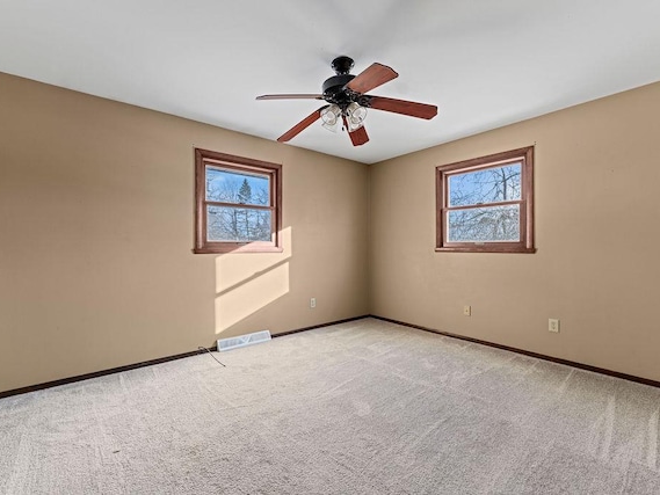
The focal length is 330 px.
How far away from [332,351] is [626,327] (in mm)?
2641

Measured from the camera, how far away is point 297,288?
4.34 m

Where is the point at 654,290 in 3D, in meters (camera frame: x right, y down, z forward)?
(2.65, 0.35, 2.79)

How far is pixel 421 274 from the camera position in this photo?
4502 millimetres

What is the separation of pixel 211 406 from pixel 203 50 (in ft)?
8.21

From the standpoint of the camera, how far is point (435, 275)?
171 inches

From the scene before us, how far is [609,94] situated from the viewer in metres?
2.96

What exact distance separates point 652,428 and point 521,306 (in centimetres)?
151

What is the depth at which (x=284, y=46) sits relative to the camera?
218 cm

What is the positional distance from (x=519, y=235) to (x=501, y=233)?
7.5 inches

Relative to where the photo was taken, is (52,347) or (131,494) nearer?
(131,494)

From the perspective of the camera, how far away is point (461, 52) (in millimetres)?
2297

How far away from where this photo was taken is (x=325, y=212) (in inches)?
184

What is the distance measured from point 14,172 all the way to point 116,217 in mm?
752

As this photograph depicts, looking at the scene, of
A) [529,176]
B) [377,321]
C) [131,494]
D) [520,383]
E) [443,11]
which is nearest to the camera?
[131,494]

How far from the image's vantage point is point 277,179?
162 inches

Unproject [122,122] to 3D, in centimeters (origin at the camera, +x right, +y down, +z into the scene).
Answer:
(-192, -116, 294)

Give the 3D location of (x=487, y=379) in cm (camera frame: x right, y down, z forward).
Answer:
(135, 114, 287)

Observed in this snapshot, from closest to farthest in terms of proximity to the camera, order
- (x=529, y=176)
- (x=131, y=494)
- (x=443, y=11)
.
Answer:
(x=131, y=494), (x=443, y=11), (x=529, y=176)

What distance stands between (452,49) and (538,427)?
2.54 m

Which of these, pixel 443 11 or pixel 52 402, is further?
pixel 52 402

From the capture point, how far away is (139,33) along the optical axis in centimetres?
200

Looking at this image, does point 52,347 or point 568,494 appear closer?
point 568,494
